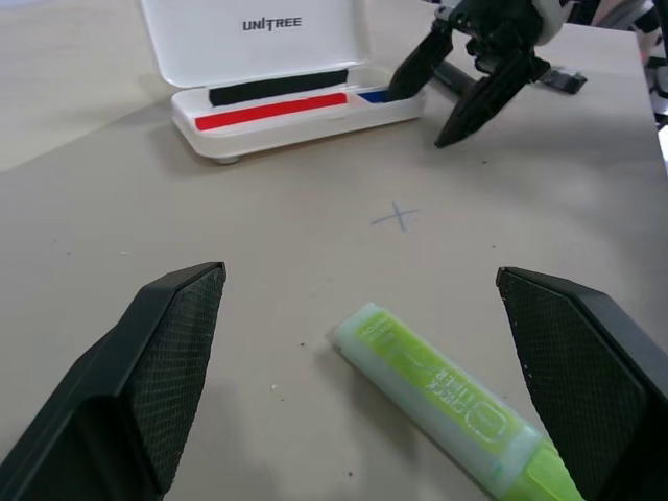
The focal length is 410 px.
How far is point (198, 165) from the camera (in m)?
0.267
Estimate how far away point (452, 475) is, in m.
0.134
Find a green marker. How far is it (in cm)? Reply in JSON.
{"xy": [508, 456], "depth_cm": 12.5}
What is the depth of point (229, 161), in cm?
26.6
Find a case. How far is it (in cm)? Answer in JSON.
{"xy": [275, 73], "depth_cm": 33.9}
